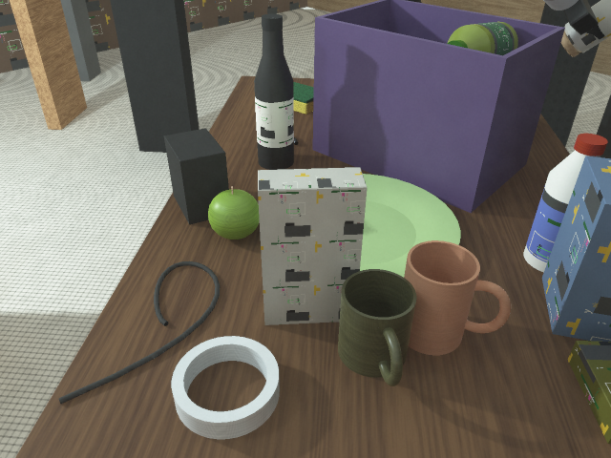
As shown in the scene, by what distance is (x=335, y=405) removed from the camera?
1.550 feet

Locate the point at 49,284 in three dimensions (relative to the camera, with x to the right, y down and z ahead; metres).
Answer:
(-0.835, 0.182, 1.674)

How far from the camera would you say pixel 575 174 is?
563mm

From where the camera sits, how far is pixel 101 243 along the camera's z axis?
6.094 feet

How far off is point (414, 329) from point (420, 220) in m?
0.23

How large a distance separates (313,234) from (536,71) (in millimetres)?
444

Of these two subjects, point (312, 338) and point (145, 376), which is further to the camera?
point (312, 338)

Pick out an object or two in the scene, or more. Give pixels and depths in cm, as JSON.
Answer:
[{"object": "box", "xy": [308, 240], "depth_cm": 49.2}, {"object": "bottle", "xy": [274, 99], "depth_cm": 77.0}]

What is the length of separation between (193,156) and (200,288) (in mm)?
177

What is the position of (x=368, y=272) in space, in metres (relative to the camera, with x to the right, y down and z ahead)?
(0.063, 0.043, 0.509)

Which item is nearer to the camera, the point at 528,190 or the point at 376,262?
the point at 376,262

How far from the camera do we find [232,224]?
2.112ft

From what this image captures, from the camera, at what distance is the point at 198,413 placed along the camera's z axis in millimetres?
436

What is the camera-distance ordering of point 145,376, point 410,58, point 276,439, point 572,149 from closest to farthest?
point 276,439 < point 145,376 < point 410,58 < point 572,149

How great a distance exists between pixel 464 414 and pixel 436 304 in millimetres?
100

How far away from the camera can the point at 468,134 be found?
0.69m

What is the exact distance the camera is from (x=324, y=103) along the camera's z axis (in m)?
0.83

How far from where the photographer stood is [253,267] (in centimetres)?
63.4
